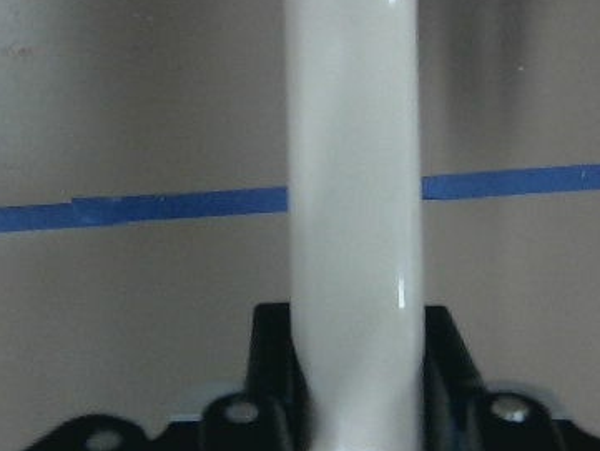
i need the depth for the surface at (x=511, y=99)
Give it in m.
Depth: 0.250 meters.

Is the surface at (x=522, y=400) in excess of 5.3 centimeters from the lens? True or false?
true

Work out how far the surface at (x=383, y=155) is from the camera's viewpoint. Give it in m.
About 0.135 meters.

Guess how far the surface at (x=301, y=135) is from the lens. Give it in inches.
Approximately 5.4 inches.

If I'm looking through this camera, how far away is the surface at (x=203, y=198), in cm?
Roughly 26.7 centimeters.

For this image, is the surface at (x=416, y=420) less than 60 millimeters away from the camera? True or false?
false

